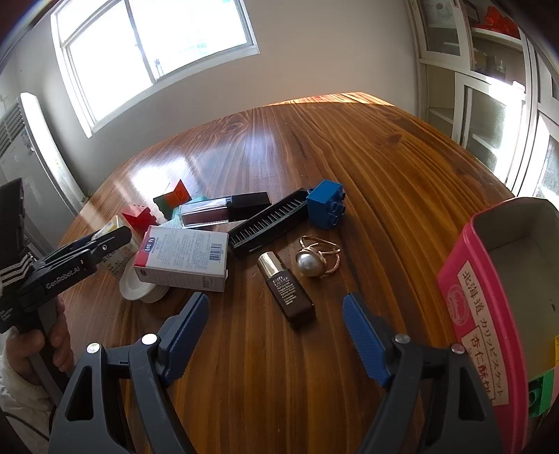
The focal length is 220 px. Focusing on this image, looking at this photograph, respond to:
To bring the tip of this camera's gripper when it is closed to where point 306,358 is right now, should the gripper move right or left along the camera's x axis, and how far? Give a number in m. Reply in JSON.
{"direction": "right", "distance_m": 0.019}

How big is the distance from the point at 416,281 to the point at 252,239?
140 millimetres

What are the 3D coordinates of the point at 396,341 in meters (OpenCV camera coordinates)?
(0.048, 0.041, 0.069)

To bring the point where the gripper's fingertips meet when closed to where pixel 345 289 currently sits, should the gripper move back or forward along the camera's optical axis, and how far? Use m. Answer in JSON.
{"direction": "forward", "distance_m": 0.019}

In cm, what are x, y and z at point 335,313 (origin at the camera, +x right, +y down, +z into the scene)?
(4.1, 5.1, 13.8)

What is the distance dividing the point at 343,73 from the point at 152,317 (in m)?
1.34

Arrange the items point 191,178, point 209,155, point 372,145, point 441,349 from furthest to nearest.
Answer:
point 209,155 → point 191,178 → point 372,145 → point 441,349

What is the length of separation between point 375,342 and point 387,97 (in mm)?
1446

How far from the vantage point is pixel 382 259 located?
15.7 cm

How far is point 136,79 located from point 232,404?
1635 millimetres

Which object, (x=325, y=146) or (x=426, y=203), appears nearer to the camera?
(x=426, y=203)

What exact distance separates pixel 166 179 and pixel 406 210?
40.5 centimetres

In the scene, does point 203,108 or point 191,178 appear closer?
point 191,178

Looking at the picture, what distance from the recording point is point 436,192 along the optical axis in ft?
0.63

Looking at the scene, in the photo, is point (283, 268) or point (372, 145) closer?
point (283, 268)

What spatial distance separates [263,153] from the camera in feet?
1.10

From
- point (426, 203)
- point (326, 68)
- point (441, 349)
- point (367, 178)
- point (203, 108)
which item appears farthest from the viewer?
point (203, 108)

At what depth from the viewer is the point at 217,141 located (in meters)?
0.45

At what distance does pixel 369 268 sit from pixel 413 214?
0.08m

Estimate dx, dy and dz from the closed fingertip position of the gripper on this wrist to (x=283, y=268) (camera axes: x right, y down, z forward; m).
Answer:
(0.005, -0.015, 0.023)

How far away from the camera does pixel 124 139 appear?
3.553 feet

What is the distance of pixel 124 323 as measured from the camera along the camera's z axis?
0.17 m

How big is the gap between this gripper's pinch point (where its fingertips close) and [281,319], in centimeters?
2.6

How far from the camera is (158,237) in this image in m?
0.16

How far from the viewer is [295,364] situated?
0.395ft

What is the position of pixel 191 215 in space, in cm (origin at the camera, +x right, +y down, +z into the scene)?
(-8.1, -2.3, 19.5)

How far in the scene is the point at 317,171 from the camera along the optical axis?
10.31 inches
